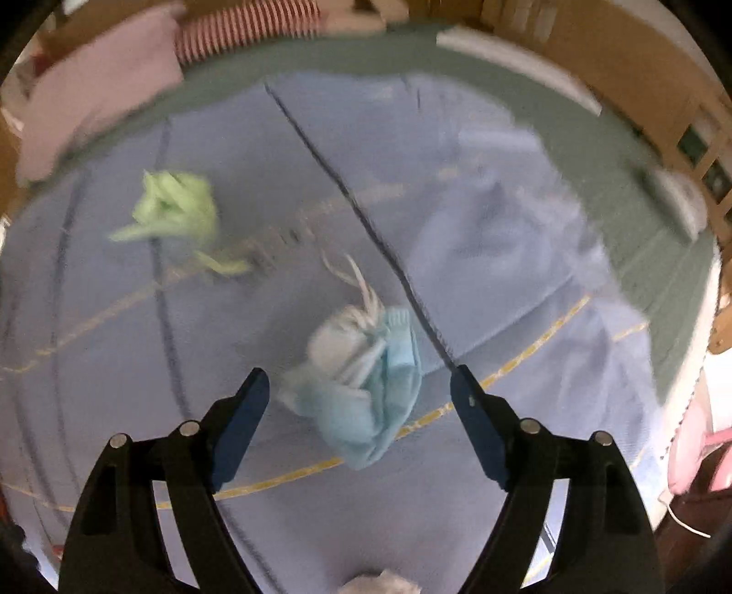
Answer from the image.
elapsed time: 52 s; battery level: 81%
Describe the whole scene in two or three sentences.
A black two-fingered gripper is positioned over a crumpled light blue and whitish item lying on a blue-grey cloth with dark and yellow lines. A crumpled light green item lies further back on the cloth, and part of another pale item shows at the bottom edge. Around the cloth are a green surface, a pink cushion and wooden furniture.

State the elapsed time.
52 s

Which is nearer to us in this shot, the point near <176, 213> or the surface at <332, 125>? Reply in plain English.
The point near <176, 213> is in front.

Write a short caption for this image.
Gripper above crumpled items on blue cloth

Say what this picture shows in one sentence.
A black gripper reaches toward a crumpled light blue and white item on a blue-grey cloth, with a crumpled green item further back.

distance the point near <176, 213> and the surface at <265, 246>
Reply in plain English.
Just about 84 mm.

